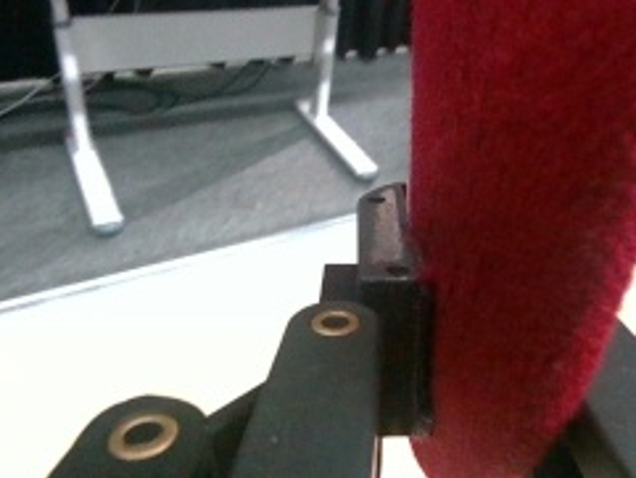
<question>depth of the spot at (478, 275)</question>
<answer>around 0.07 meters</answer>
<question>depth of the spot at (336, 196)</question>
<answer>around 1.65 meters</answer>
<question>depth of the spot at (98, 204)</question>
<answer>around 1.48 meters</answer>
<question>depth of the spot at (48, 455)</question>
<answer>around 0.36 meters</answer>
